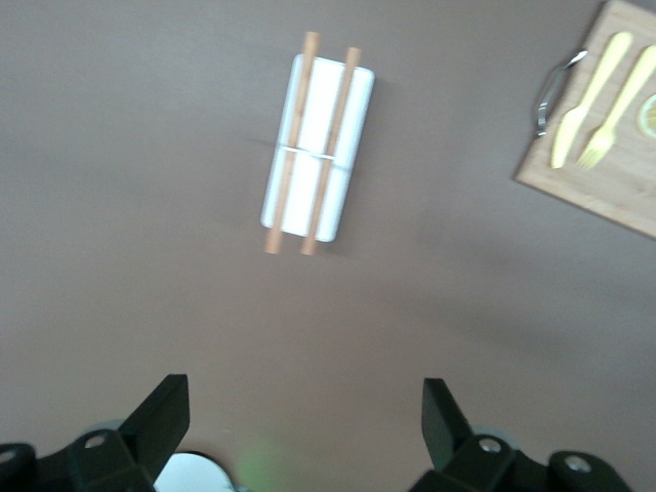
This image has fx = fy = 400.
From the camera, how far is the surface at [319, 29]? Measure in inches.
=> 20.4 in
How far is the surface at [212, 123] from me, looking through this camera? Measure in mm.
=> 555 mm
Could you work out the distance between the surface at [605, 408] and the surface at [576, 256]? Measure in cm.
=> 26.1 cm
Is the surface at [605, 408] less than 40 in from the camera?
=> Yes
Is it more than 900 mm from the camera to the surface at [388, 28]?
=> No
